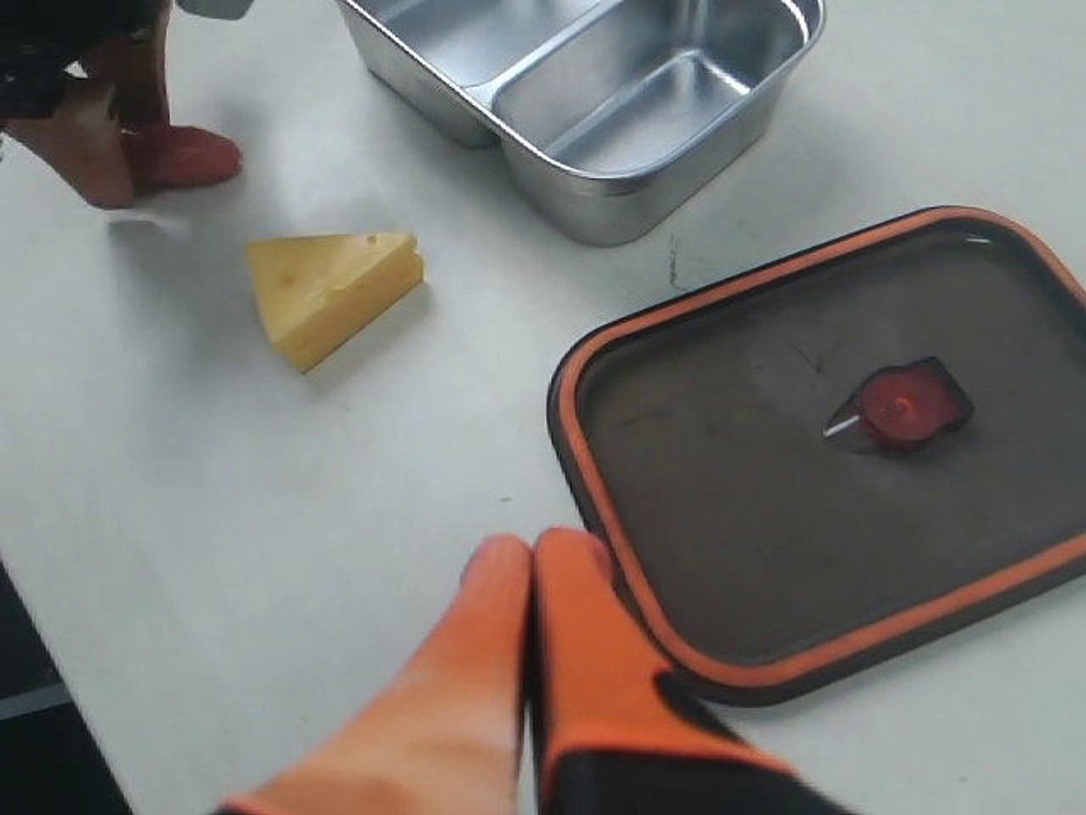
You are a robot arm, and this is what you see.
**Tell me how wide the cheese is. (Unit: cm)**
about 6.2 centimetres

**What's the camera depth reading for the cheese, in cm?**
about 33.3 centimetres

